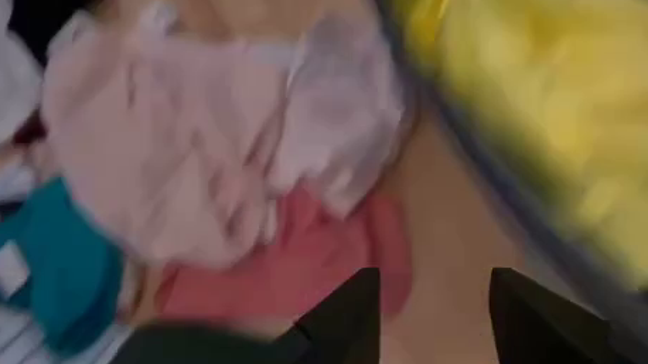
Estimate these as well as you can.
Is the pink garment near <299, 268> to your left, gripper-wise?
Answer: yes
how far left-right is the cloth near <38, 266> relative to the hand
In centimeters, please. Just the number. Count right as positive.
Answer: -30.1
Quick one: depth of the cloth near <38, 266>? In centimeters, please. Just the number.
Answer: 37.1
How far does the pink garment near <299, 268> lie from the point of view of this shot? In centimeters, please. Just the number.
Answer: 36.7
